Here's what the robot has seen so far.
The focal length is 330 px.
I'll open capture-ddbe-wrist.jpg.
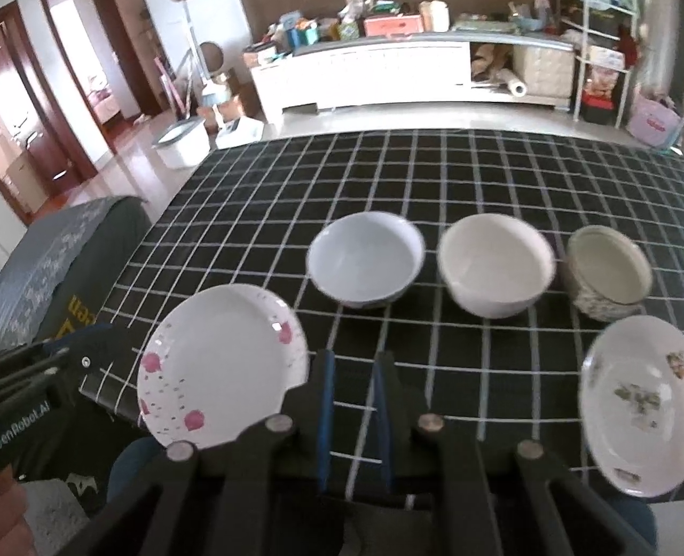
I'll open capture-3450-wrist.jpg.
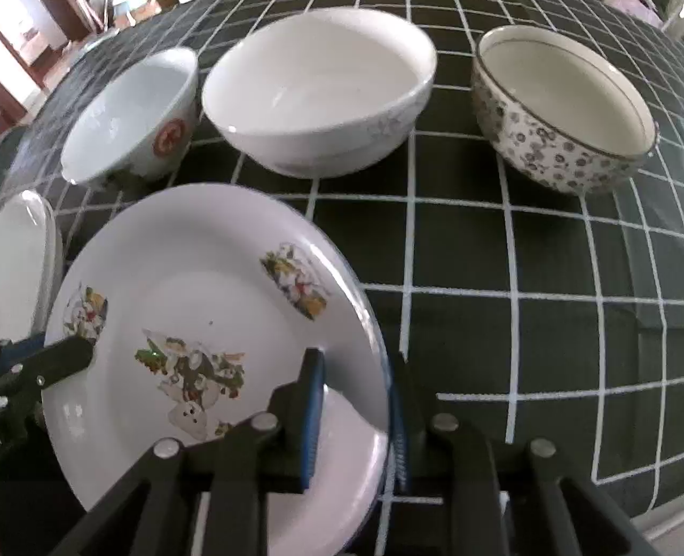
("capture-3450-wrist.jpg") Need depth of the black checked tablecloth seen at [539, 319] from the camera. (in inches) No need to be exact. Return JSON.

{"result_in": 5}

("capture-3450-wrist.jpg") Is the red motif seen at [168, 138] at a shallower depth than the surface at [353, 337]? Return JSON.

{"result": false}

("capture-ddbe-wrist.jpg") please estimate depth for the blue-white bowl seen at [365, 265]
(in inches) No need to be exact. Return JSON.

{"result_in": 14}

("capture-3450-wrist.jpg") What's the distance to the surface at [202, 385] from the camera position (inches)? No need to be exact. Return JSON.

{"result_in": 5}

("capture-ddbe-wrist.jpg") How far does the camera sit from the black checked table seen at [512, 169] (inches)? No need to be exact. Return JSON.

{"result_in": 17}

